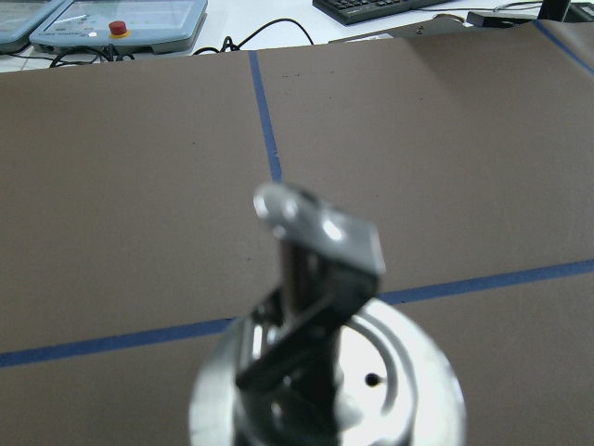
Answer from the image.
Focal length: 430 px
Q: Compared to the spot at <573, 128>, how much farther from the lens is the spot at <551, 18> in cm? Reply in plain English.
A: It's 24.5 cm farther away.
Q: Compared to the spot at <152, 413>, how much farther from the lens is the spot at <100, 56> in cm? Reply in plain English.
A: It's 50.3 cm farther away.
Q: Compared to the spot at <66, 302>, how much farther from the lens is the spot at <553, 76> in cm? Reply in plain English.
A: It's 21.4 cm farther away.
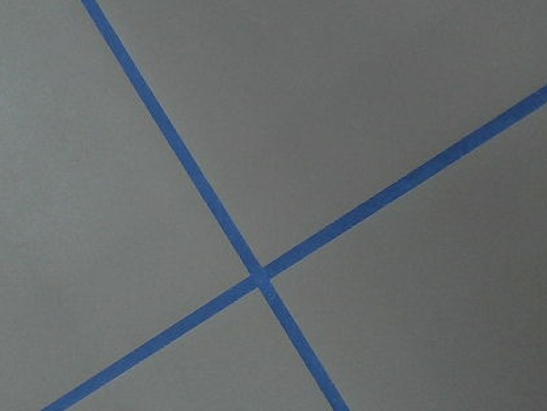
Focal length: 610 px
Q: Compared to the spot at <450, 271>, how much farther from the lens is the spot at <54, 187> in cm? Reply in plain English.
A: It's 6.5 cm farther away.
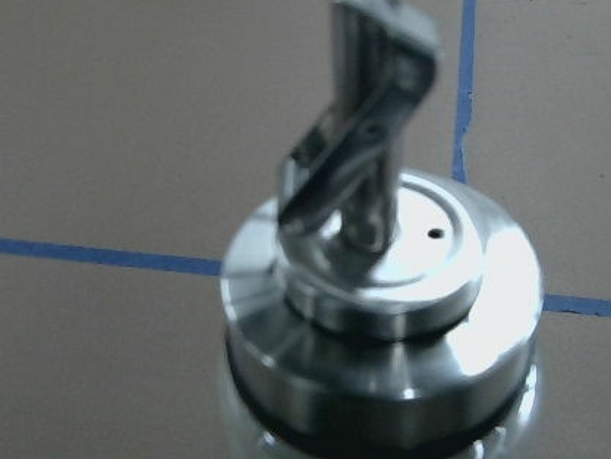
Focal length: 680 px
Q: Compared to the spot at <400, 321>, how much farther from the lens is the spot at <564, 211> in cm? Reply in plain English.
A: It's 26.1 cm farther away.
